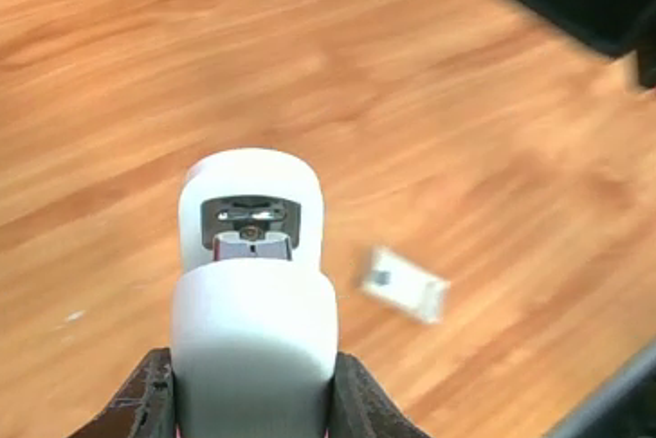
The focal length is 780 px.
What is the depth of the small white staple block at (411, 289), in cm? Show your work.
True span ≈ 5.3 cm
Edge pixels: (369, 267), (441, 304)
Apparent span = √((441 - 369)² + (304 - 267)²) = 81 px
Depth = focal length · true span / apparent span = 780 · 5.3 / 81 = 51.0 cm
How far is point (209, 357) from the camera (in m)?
0.12
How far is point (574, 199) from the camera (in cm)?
59.1
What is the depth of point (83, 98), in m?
0.45
